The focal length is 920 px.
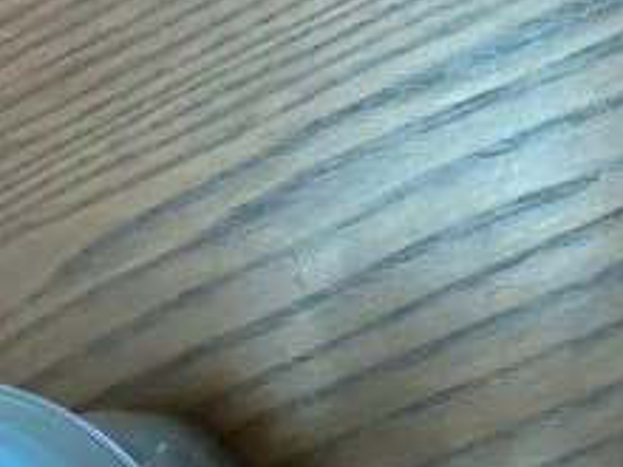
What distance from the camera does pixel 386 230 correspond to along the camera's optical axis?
7.38 inches

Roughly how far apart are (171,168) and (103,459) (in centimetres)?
8.3

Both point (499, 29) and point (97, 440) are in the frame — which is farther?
point (499, 29)

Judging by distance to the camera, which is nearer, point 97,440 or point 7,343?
point 97,440

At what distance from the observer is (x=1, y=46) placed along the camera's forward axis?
21.5 centimetres

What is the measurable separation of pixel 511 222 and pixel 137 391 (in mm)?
92

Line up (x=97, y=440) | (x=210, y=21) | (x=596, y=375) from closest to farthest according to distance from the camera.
1. (x=97, y=440)
2. (x=596, y=375)
3. (x=210, y=21)

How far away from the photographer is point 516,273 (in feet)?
0.59

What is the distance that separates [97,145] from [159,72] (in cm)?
2.2

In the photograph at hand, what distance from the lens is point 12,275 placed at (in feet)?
0.71

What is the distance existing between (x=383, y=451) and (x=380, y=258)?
0.132 feet

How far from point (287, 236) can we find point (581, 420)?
0.231ft

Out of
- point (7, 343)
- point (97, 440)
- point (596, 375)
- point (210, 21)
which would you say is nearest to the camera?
point (97, 440)

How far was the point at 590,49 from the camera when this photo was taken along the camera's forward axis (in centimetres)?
17.3

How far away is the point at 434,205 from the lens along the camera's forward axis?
184mm

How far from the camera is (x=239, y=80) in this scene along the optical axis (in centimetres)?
19.6

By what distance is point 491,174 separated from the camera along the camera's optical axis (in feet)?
0.59

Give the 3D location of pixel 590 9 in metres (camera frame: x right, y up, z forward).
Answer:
(0.053, 0.042, 0.173)

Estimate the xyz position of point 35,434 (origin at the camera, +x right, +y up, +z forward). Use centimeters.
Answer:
(-4.0, -2.9, 13.4)

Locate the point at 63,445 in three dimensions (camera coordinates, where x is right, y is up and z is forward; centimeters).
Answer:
(-3.6, -3.1, 13.4)

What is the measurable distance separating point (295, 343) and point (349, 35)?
0.213ft

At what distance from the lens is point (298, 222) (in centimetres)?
19.3
